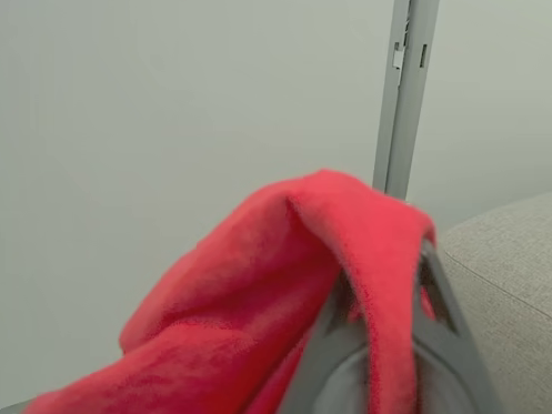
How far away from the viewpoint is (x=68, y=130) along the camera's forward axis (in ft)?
1.96

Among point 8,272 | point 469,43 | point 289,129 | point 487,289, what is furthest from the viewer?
point 469,43

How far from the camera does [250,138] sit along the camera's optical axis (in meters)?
0.70

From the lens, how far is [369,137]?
2.628 feet

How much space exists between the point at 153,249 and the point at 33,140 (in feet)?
0.61

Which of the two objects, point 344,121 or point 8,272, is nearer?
point 8,272

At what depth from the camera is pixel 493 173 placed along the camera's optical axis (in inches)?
38.78

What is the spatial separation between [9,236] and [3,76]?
0.543 feet

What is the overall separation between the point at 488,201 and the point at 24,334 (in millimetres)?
794

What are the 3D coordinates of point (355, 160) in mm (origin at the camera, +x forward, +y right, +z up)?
(807, 121, 70)

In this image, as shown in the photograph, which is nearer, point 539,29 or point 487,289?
point 487,289

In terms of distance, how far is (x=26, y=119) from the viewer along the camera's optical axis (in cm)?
57.5

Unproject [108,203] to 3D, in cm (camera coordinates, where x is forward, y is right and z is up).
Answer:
(64.9, -18.3, 0.3)

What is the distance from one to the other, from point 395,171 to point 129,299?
437 millimetres

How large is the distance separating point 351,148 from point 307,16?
7.98 inches

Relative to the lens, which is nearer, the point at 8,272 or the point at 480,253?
the point at 480,253

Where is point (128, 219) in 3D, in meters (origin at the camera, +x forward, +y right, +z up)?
(0.669, -0.167, -0.015)

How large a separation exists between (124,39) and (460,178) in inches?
24.03

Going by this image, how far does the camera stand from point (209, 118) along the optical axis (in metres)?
0.67

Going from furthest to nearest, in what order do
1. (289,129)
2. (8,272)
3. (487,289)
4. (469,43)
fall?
(469,43) > (289,129) > (8,272) > (487,289)

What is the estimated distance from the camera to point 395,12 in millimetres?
741

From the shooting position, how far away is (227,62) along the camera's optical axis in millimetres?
651

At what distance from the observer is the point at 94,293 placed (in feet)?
2.25
